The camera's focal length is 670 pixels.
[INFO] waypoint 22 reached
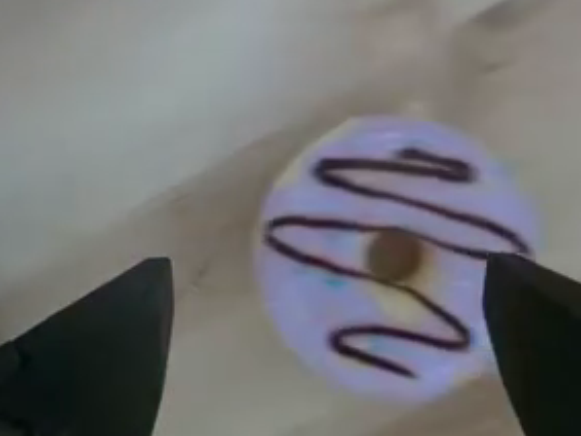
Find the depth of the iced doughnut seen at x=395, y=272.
18.8 centimetres
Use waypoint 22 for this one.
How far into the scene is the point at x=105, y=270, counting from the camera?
21.6 centimetres
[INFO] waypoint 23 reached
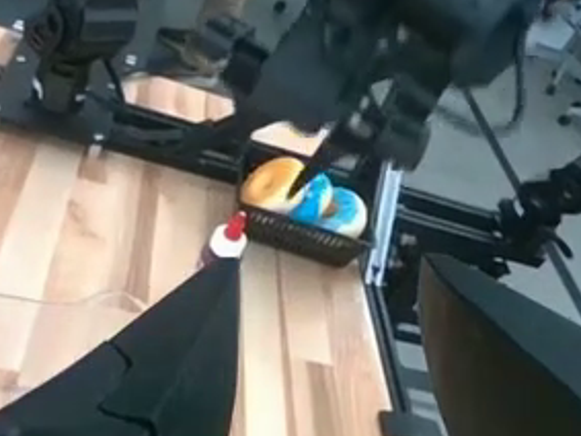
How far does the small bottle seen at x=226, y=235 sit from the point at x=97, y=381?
48.4 centimetres
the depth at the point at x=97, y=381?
6.6 centimetres
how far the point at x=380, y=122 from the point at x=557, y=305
229.0 centimetres
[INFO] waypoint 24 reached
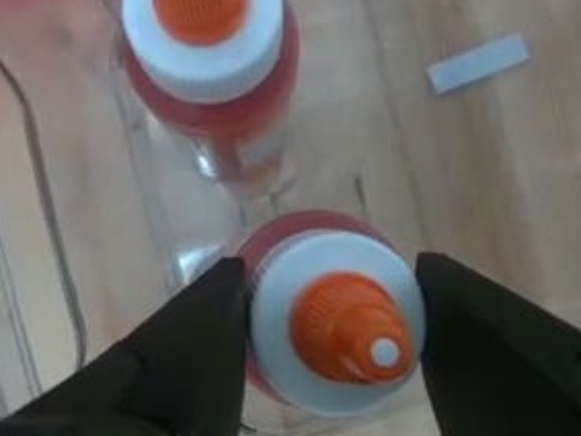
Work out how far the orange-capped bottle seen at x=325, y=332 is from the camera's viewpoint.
9.2 centimetres
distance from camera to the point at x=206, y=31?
10.4 centimetres
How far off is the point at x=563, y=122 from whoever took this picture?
21.2 centimetres
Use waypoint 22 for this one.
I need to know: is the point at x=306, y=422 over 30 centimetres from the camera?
No
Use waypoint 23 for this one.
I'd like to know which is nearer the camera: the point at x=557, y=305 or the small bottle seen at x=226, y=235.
The small bottle seen at x=226, y=235
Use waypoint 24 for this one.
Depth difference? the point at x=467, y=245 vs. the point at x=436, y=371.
11.2 centimetres
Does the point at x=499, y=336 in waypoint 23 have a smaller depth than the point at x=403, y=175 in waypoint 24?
Yes
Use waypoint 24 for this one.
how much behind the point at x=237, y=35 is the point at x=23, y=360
9.3 centimetres
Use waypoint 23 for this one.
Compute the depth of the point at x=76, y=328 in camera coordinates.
54.3 centimetres
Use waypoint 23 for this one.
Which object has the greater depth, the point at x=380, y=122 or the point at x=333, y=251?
The point at x=333, y=251
